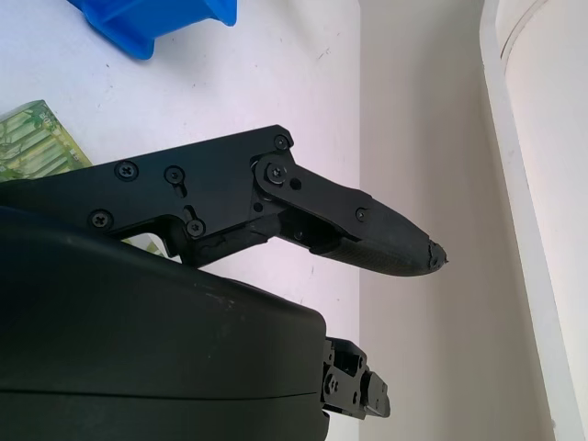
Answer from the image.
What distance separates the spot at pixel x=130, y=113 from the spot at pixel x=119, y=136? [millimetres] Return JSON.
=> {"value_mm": 19}
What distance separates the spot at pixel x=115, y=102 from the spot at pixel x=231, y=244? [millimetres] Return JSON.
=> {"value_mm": 176}
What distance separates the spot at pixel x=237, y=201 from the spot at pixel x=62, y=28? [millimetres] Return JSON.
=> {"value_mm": 185}
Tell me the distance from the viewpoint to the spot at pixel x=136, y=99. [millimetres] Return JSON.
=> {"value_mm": 224}
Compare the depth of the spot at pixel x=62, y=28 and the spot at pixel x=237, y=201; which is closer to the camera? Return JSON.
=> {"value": "spot at pixel x=237, y=201"}
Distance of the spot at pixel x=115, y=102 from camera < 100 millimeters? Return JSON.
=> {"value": false}
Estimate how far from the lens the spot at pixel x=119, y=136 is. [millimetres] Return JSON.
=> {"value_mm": 210}
